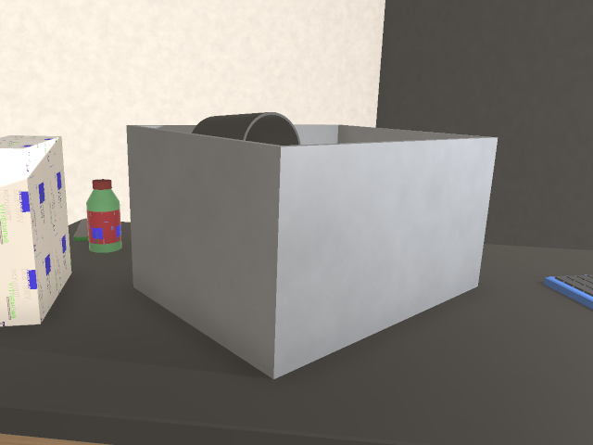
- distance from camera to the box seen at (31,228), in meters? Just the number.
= 0.534
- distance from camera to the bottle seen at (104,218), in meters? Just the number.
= 0.810
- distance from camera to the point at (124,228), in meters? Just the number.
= 0.977
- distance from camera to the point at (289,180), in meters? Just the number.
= 0.431
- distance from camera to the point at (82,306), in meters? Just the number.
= 0.613
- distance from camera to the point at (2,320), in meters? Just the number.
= 0.550
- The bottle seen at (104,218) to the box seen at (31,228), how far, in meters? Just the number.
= 0.277
